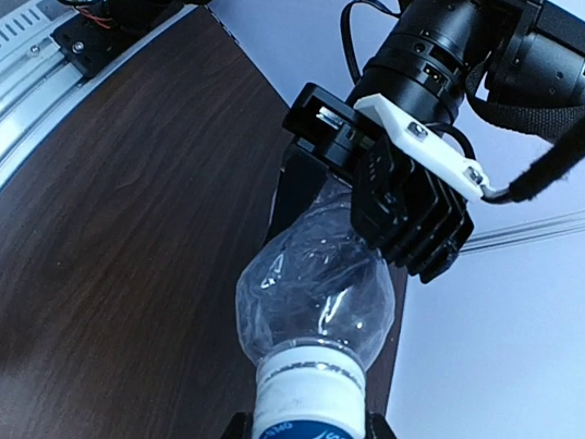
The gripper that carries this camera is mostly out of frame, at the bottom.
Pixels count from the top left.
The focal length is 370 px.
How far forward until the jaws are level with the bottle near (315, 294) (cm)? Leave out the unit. 3.3
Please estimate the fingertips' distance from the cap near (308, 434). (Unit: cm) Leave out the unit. 1.9
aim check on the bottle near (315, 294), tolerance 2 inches yes
